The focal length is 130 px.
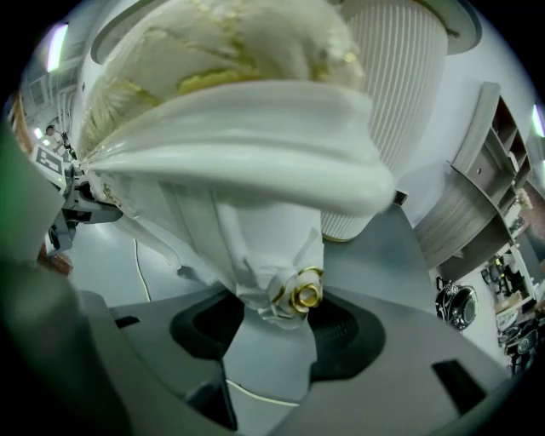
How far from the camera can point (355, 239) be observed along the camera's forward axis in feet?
1.708
